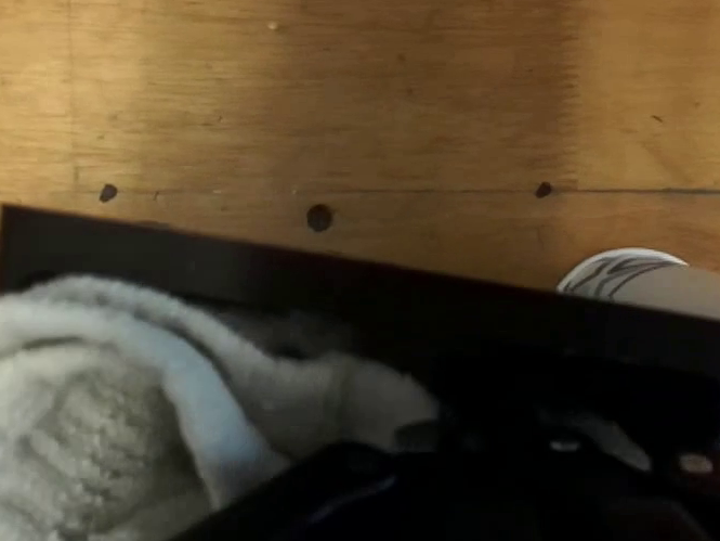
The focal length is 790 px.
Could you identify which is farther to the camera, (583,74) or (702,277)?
(583,74)

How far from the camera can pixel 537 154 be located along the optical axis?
27.6 cm

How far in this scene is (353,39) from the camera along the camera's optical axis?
266mm

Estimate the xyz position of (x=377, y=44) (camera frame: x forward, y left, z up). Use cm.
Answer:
(26.7, -0.5, 7.5)

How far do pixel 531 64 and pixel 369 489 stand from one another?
19.8cm

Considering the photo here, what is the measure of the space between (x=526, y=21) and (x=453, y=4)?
26 millimetres

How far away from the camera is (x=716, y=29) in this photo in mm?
282

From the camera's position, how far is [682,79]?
28.1 cm

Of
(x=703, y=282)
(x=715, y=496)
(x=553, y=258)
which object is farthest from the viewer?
(x=553, y=258)

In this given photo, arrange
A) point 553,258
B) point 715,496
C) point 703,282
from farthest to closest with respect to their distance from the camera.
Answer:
point 553,258, point 703,282, point 715,496

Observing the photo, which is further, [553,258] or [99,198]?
[553,258]

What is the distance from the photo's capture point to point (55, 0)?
0.831 ft

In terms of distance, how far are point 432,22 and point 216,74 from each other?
74 millimetres

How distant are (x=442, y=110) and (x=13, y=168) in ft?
0.47

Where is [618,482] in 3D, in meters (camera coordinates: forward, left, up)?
(0.113, -0.037, -0.030)

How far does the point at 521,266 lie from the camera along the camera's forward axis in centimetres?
27.7

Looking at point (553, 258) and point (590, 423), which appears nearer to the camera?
point (590, 423)

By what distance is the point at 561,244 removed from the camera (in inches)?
10.98

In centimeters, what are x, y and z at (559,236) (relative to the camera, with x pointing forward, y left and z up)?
(27.9, -6.9, 1.1)

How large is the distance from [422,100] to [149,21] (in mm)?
93

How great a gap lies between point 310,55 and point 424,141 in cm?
4.7

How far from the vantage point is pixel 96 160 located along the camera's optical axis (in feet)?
0.84

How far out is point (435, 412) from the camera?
0.14m
